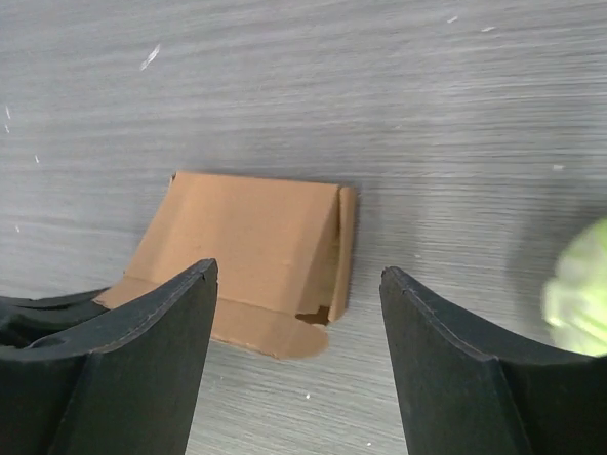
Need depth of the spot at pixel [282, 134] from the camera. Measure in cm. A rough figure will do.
28
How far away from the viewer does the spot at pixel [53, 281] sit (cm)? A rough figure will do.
37
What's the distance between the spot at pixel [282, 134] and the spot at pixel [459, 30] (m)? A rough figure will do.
0.13
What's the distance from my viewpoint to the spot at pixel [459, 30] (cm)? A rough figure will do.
24
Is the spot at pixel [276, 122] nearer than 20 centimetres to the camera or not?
Nope.
